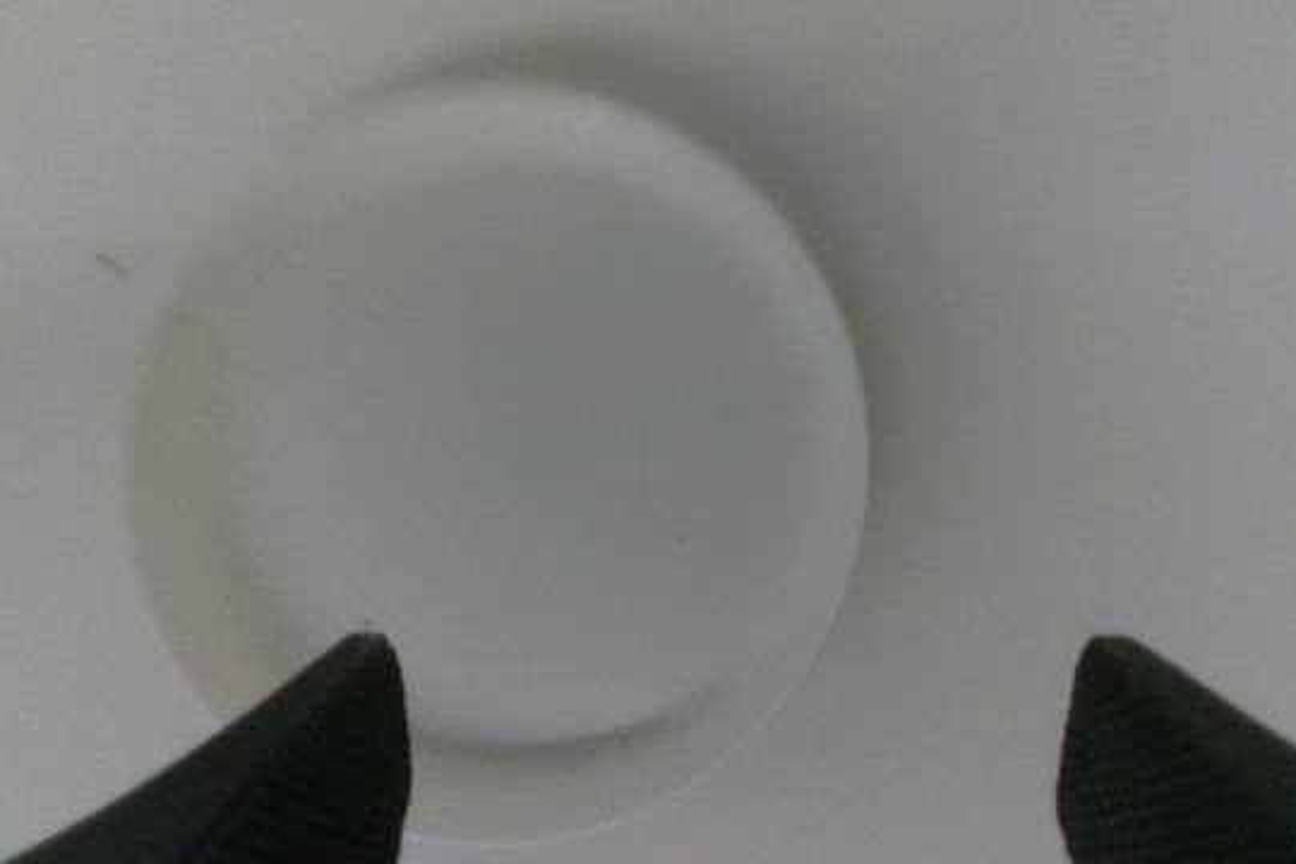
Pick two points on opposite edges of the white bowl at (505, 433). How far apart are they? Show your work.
Actual span ≈ 18.7 cm
Edges: (192, 267), (815, 651)
Span in pixels = √((815 - 192)² + (651 - 267)²) = 732 px
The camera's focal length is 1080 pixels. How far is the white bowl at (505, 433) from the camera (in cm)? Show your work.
Distance = focal length · actual span / span in pixels = 1080 · 18.7 / 732 = 27.6 cm
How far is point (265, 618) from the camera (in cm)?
28.1
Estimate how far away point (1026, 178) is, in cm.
27.2
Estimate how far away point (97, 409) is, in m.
0.287
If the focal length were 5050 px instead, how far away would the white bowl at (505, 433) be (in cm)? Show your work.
Distance = focal length · actual span / span in pixels = 5050 · 18.7 / 732 = 129.0 cm
